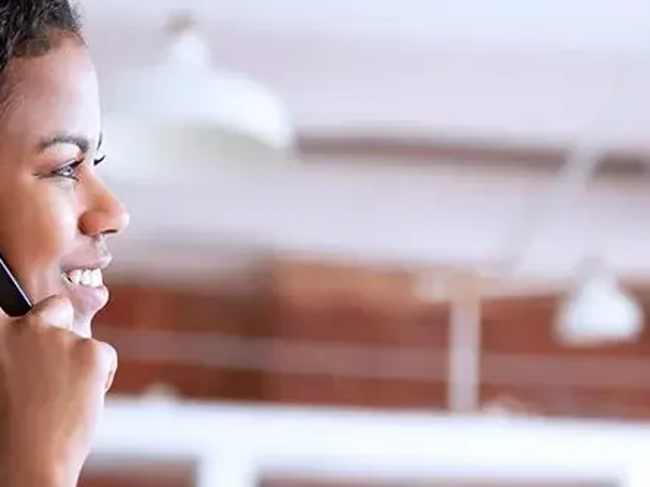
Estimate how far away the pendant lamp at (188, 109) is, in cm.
251.6
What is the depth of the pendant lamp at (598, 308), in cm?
498.8
